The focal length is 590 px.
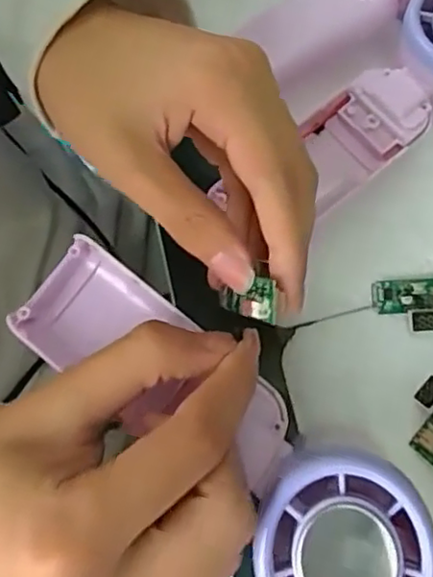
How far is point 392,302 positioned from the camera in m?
0.267

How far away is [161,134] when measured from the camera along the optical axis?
0.686 feet

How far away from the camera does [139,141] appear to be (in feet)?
0.674

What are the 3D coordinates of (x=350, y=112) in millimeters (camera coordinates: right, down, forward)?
(64, -84, 266)

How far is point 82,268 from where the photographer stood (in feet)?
0.797

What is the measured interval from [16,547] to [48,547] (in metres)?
0.010

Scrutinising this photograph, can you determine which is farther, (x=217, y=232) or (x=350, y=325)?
(x=350, y=325)

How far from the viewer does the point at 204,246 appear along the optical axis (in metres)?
0.218

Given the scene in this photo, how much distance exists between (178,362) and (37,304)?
6.8 centimetres

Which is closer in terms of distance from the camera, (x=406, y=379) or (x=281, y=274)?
(x=281, y=274)

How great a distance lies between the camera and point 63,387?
21.2cm

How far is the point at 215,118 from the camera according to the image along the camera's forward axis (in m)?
0.194

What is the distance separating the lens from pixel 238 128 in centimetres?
19.2

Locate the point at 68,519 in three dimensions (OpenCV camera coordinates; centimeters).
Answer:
(-3.8, 5.7, 18.0)

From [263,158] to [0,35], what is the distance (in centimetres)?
12.8

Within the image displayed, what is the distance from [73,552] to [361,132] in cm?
19.2

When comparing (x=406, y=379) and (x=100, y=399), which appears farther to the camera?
(x=406, y=379)

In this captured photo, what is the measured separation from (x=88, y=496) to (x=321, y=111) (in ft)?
0.597

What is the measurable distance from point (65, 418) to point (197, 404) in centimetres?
4.3

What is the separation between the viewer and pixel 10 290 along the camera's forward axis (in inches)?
14.53

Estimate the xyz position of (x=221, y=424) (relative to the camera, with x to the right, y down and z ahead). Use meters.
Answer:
(0.002, 0.039, 0.198)
